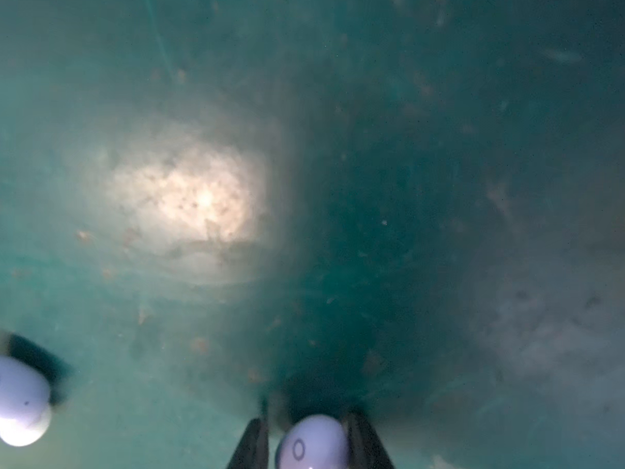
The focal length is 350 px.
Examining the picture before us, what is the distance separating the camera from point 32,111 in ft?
0.220

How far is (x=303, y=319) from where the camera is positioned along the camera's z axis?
0.082 metres

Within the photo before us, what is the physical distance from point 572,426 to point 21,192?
140 millimetres

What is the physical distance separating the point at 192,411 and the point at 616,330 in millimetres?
106

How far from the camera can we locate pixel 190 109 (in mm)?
65

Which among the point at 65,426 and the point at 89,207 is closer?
the point at 89,207

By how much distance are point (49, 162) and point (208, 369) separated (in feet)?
0.193

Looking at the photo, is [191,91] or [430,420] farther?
[430,420]

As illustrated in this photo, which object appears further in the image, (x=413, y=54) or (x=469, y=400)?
(x=469, y=400)

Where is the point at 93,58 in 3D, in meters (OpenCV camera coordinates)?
(-0.040, -0.030, 0.062)

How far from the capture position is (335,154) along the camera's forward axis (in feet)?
0.217

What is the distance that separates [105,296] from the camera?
0.084 meters

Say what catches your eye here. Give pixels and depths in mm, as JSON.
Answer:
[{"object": "worktop", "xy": [500, 166], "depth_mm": 65}]

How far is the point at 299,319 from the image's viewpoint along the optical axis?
3.24 inches

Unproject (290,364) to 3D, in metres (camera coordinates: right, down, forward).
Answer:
(-0.006, 0.031, 0.088)

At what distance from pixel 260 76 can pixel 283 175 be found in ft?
0.056

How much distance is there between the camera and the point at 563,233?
6.9 centimetres

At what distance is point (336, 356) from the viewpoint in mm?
86
